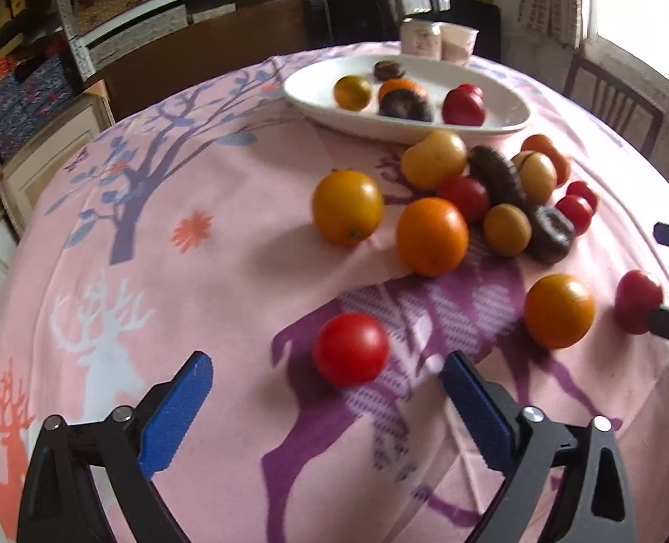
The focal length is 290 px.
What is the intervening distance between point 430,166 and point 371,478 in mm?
159

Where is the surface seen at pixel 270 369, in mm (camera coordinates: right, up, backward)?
(-28, -43, -118)

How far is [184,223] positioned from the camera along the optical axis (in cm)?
17.6

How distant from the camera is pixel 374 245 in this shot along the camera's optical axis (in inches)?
6.01

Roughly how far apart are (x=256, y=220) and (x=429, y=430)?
14.7 cm

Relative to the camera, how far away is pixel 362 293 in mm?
137

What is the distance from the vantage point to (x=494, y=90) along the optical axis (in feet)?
0.825

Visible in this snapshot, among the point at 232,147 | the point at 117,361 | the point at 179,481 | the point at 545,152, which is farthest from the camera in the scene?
the point at 232,147

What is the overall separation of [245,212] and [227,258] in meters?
0.036

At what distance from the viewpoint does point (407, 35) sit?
305 mm

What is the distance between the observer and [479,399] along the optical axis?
0.255 feet

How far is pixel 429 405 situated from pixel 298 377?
5.7cm

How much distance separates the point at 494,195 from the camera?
139 millimetres

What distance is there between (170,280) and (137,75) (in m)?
1.059

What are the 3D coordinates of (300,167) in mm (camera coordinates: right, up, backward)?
(-24, 76, -198)

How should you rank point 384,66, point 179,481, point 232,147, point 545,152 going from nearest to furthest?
point 179,481
point 545,152
point 232,147
point 384,66

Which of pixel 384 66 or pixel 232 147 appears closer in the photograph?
pixel 232 147

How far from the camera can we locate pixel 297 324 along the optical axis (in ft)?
0.427

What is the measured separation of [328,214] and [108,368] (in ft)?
0.485

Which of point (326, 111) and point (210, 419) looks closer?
point (210, 419)

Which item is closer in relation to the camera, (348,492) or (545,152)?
(348,492)

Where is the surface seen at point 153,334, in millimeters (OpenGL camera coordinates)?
(-97, -34, -129)

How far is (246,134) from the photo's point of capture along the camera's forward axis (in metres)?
0.241
